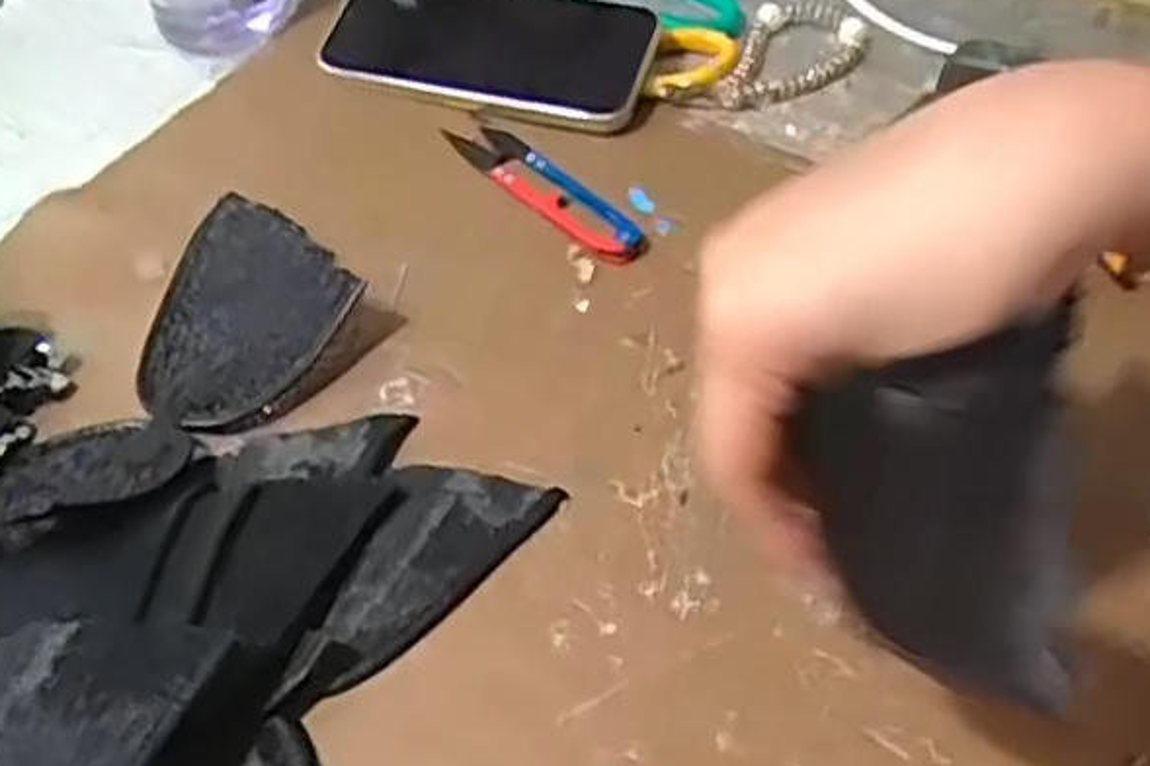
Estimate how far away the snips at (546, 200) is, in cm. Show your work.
Opposite edges: (445, 130), (627, 262)
Actual size ≈ 9.9 cm
Size in the image = √((627 - 445)² + (262 - 130)²) = 225 px
Focal length ≈ 1210 px
Distance from the camera = focal length · actual size / size in the image = 1210 · 9.9 / 225 = 53.2 cm
